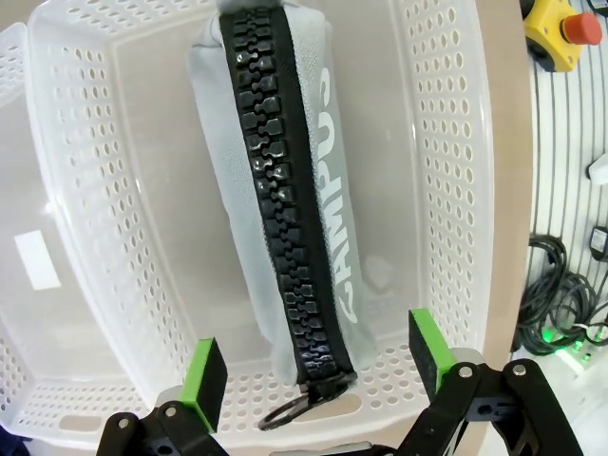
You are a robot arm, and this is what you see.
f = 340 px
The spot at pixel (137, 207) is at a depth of 20.8 centimeters.
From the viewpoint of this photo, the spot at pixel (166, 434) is 9.0 centimeters away.
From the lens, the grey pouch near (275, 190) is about 13.5 centimeters away.
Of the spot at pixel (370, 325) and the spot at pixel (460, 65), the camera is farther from the spot at pixel (370, 325).
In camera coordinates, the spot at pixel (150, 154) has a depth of 20.2 centimeters.
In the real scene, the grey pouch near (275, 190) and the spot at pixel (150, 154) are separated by 11.4 centimeters, point to point.
